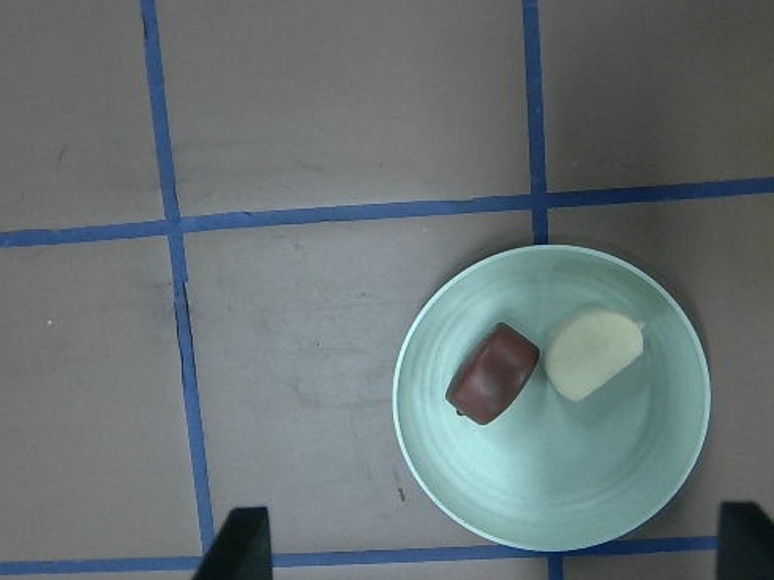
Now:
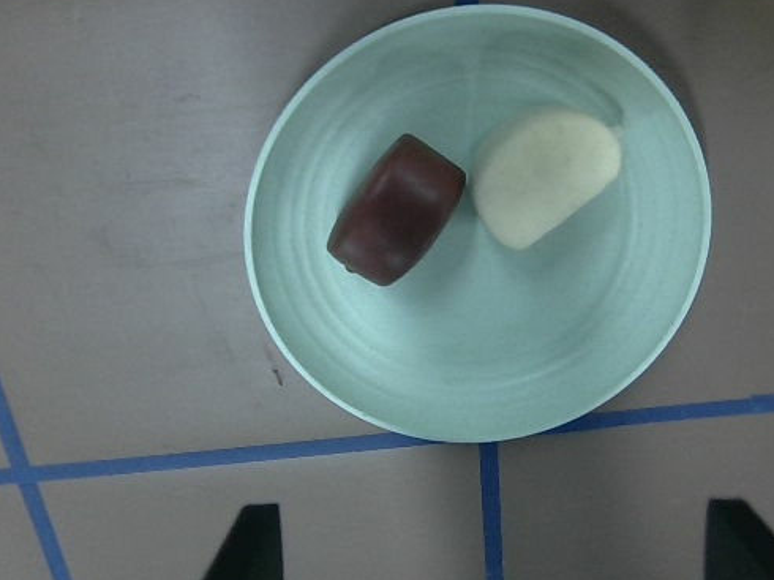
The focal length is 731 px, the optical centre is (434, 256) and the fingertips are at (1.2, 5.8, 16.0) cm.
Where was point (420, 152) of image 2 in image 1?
[510, 334]
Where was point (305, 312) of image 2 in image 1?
[426, 444]
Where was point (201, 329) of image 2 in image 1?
[351, 455]
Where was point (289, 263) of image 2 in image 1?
[418, 408]
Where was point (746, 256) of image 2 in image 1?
[742, 418]
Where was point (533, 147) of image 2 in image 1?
[584, 332]
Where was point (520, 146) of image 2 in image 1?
[575, 331]
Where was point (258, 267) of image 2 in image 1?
[399, 409]
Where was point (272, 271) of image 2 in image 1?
[407, 412]
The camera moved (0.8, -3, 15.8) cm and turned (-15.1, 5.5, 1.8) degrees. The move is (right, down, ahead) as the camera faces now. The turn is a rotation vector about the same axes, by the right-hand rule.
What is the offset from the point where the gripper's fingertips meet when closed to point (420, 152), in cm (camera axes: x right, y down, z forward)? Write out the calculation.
Same point in image 1: (510, 334)
Lens distortion: small, but the parallax is too slight for a reliable depth
Estimated depth ~ 29.1 cm
Right of the camera = (x - centre x) * depth / focal length = (420 - 434) * 29.1 / 731 = -0.6 cm
Down from the camera = (y - centre y) * depth / focal length = (152 - 256) * 29.1 / 731 = -4.1 cm
Offset = (right, down, depth) - fingertips = (-0.6, -4.1, 29.1) - (1.2, 5.8, 16.0) = (-1.8, -9.9, 13.1) cm
Would closing now pinch that exact spot? no
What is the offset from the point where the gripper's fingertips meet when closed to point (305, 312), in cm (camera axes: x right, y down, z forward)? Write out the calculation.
Same point in image 1: (426, 444)
Lens distortion: small
Corrected for the turn = (426, 444) rotated by (15.1, -5.5, -1.8) degrees = (359, 249)
Shift in y = 249 - 312 = -63 px
Pixels from centre = 249 - 256 = -7 px
Depth = (focal length * move down - pixels from centre * move ahead) / shift = (731 * (-3) - (-7) * 15.8) / (-63) = (-2193 - (-110.6)) / (-63) = -2082.4 / (-63) = 33.1 cm
Right of the camera = (x - centre x) * depth / focal length = (305 - 434) * 33.1 / 731 = -5.8 cm
Down from the camera = (y - centre y) * depth / focal length = (312 - 256) * 33.1 / 731 = 2.5 cm
Offset = (right, down, depth) - fingertips = (-5.8, 2.5, 33.1) - (1.2, 5.8, 16.0) = (-7.0, -3.3, 17.1) cm
Would closing now pinch that exact spot? no
